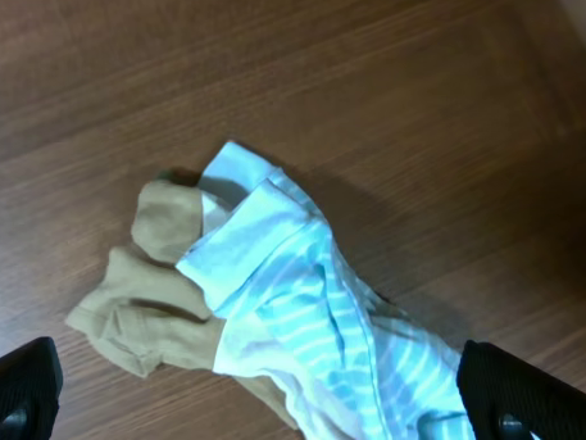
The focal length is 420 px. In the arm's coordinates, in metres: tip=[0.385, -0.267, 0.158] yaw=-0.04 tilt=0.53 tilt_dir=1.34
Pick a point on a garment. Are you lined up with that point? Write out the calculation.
Garment: at (142, 317)
Spot straight below the gripper: (245, 298)
Error right in the image ≈ -0.055 m
Error up in the image ≈ -0.013 m
Image right, in the arm's axes = (cos(yaw), sin(yaw)) = (cos(-0.04), sin(-0.04)) = (0.999, -0.040)
Image up, in the arm's axes = (-sin(yaw), cos(yaw)) = (0.040, 0.999)
Move = error right · image right + error up · image up = -0.055 · (0.999, -0.040) + (-0.013) · (0.040, 0.999) = (-0.055, -0.011) m
New position = tip + move = (0.385, -0.267) + (-0.055, -0.011) = (0.330, -0.278) m
Distance to move = √((-0.055)² + (-0.011)²) = 0.056 m
Lined up (within 0.02 m)? 0.056 ≥ 0.02, so no
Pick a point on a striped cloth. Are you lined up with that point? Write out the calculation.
Striped cloth: at (271, 272)
Spot straight below the gripper: (245, 298)
Error right in the image ≈ 0.013 m
Error up in the image ≈ 0.013 m
Image right, in the arm's axes = (cos(yaw), sin(yaw)) = (cos(-0.04), sin(-0.04)) = (0.999, -0.040)
Image up, in the arm's axes = (-sin(yaw), cos(yaw)) = (0.040, 0.999)
Move = error right · image right + error up · image up = 0.013 · (0.999, -0.040) + 0.013 · (0.040, 0.999) = (0.014, 0.012) m
New position = tip + move = (0.385, -0.267) + (0.014, 0.012) = (0.399, -0.255) m
Distance to move = √(0.014² + 0.012²) = 0.018 m
Lined up (within 0.02 m)? 0.018 < 0.02, so yes
